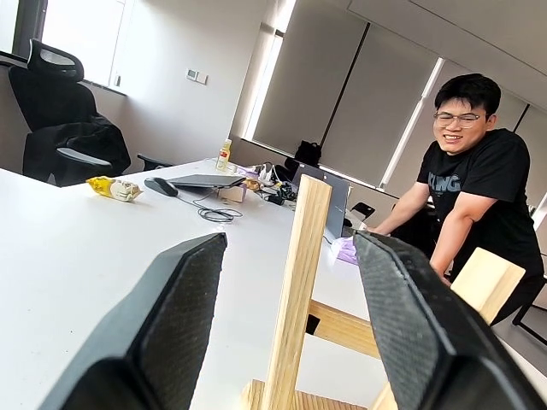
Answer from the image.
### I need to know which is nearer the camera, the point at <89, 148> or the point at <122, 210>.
point at <122, 210>

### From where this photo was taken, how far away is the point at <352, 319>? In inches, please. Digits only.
8.2

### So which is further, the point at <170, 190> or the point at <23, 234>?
point at <170, 190>

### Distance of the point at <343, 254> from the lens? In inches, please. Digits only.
32.3

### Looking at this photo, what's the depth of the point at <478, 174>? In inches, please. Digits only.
35.9

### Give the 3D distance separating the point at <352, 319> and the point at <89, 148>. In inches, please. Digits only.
63.5

